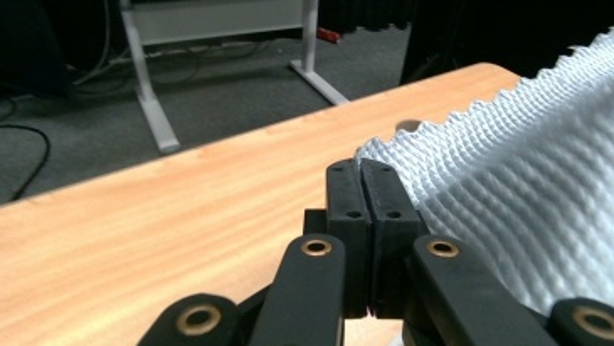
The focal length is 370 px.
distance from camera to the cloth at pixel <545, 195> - 9.8 cm
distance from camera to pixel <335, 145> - 37.3 cm
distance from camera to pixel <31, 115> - 140.2 cm
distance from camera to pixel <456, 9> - 125.2 cm
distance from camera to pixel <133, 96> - 153.7 cm
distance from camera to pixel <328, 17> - 209.6 cm
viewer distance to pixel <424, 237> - 7.2 cm
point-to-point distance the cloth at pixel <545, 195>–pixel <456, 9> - 137.2 cm
